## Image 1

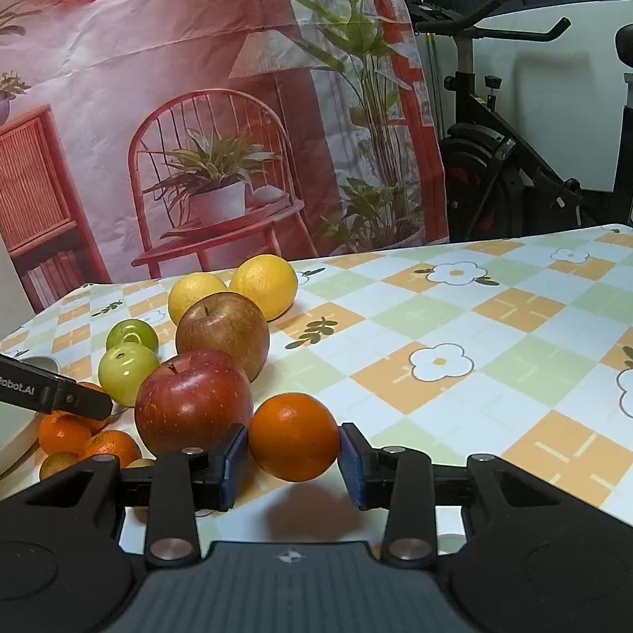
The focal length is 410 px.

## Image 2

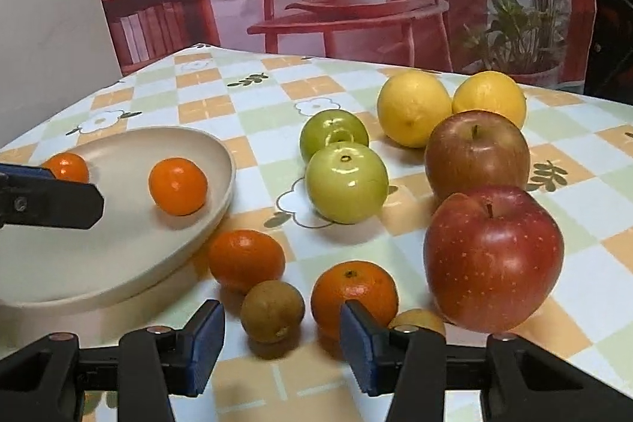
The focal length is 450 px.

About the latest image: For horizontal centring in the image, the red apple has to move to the left.
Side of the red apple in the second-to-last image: left.
